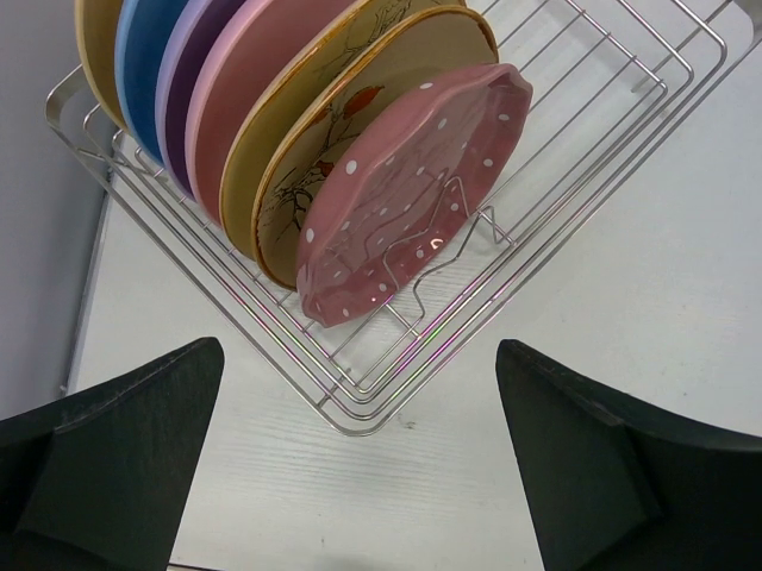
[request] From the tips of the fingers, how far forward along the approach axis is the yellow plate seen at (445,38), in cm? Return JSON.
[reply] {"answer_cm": 17.4}
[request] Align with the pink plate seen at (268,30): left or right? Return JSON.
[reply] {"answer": "left"}
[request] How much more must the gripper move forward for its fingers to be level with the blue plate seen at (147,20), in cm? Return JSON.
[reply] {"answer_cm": 15.5}
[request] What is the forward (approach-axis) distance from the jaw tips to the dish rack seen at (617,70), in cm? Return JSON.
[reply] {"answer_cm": 33.6}
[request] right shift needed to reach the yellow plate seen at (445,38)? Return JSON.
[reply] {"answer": true}
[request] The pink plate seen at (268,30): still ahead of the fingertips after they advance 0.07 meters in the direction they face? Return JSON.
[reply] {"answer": true}
